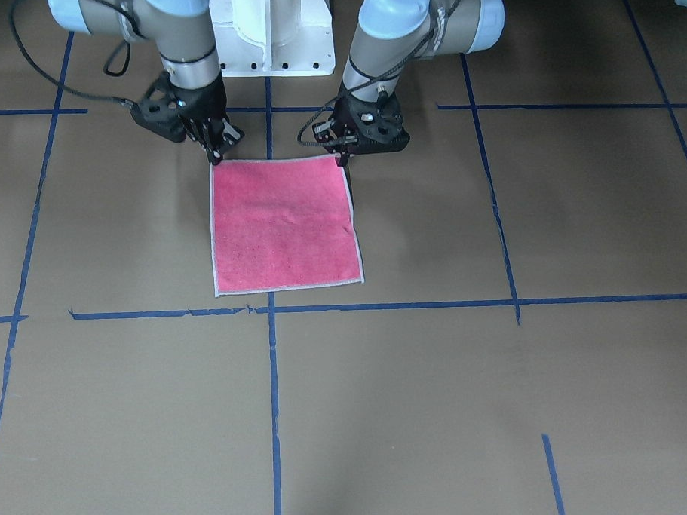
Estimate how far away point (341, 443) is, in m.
0.76
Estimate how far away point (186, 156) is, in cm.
94.1
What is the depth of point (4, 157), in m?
0.93
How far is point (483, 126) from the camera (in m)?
1.01
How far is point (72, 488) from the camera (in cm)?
71.8
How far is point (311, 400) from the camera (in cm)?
77.9
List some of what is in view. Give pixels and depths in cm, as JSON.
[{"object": "pink towel with white edge", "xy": [283, 224], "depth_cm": 89.3}]
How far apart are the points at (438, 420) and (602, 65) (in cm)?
81.4
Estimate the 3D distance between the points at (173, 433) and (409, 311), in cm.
40.6
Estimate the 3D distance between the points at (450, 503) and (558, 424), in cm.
20.4
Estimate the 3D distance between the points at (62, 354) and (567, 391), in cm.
77.4
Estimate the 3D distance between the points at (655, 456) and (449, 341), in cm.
33.4
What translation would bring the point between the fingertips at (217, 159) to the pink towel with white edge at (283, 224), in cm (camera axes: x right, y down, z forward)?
10.8, 10.7, 2.5
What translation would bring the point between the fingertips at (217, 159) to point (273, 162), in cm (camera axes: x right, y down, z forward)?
8.8, -0.8, 7.9
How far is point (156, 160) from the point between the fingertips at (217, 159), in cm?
13.9
